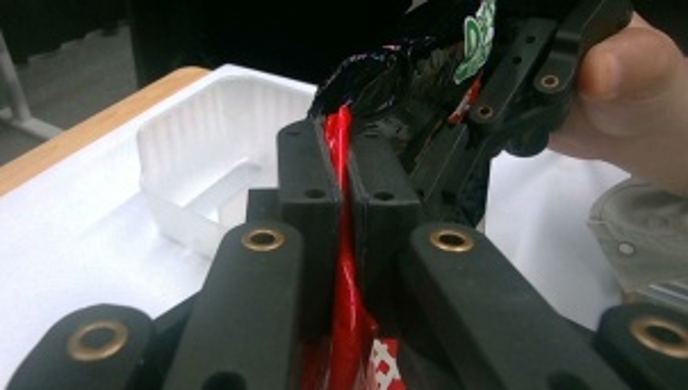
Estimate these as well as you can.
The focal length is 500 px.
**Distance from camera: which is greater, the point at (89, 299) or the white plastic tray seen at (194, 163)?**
The white plastic tray seen at (194, 163).

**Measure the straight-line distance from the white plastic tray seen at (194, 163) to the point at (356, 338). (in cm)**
38.5 cm.

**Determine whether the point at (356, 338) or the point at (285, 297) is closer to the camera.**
The point at (285, 297).

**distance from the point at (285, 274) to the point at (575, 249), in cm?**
41.2 cm.

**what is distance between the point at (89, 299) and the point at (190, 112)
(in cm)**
17.0 cm.

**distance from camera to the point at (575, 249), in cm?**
42.8 cm.

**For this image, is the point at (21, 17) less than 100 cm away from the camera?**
No.

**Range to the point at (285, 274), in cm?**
6.7 cm.

